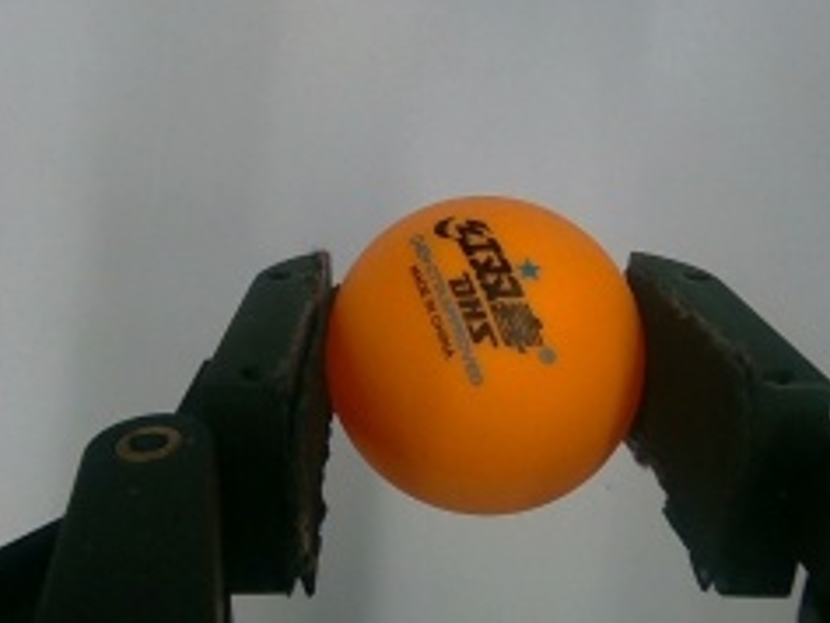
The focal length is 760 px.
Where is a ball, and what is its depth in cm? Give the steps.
Position in the image: (485, 358)
Endpoints: (485, 197), (485, 512)
Apparent span = 512 − 197 = 315 px
Actual span ≈ 3.1 cm
Distance from the camera = focal length × actual span ÷ apparent span = 760 × 3.1 ÷ 315 = 7.5 cm
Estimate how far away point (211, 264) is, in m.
0.258
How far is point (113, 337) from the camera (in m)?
0.258
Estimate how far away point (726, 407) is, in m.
0.071
